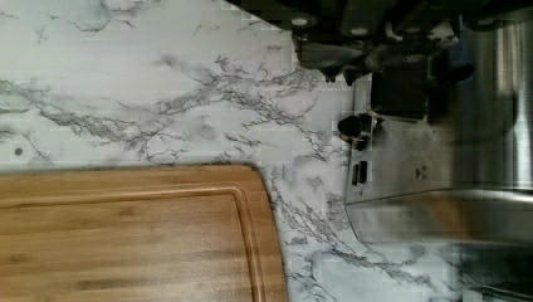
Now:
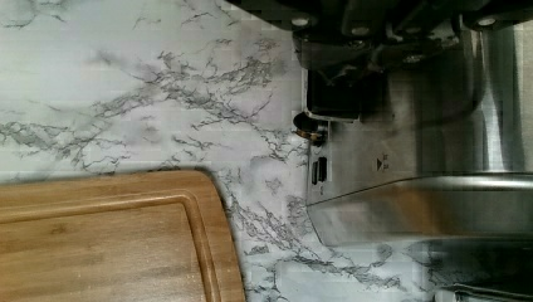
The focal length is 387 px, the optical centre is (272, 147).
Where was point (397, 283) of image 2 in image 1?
[427, 281]
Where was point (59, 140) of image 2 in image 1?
[127, 133]
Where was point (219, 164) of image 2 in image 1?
[266, 161]
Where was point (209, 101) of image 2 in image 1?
[259, 103]
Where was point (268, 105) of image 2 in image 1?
[313, 108]
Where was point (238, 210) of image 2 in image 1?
[281, 204]
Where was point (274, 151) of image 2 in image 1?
[317, 151]
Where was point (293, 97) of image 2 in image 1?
[336, 102]
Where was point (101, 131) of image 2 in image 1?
[163, 127]
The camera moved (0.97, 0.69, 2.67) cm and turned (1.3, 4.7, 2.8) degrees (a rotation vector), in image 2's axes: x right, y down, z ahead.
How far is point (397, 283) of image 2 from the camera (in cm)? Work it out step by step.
In image 1: (427, 281)
Lens distortion: small
Corrected for the turn = (427, 281) rotated by (-1.3, -4.7, -2.8) degrees = (399, 280)
Disparity in y = 280 - 283 = -3 px, too small to triangulate
Estimated depth ≈ 30.3 cm
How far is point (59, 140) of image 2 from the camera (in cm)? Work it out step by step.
In image 1: (127, 133)
Lens distortion: small
Corrected for the turn = (127, 133) rotated by (-1.3, -4.7, -2.8) degrees = (89, 150)
Disparity in x = 89 - 59 = 30 px
Pixels from centre = 89 - 272 = -183 px
Depth = (focal length * move right - pixels from centre * move ahead) / disparity = (387 * 0.97 - (-183) * 2.67) / 30 = (375.39 - (-488.61)) / 30 = 864 / 30 = 28.8 cm
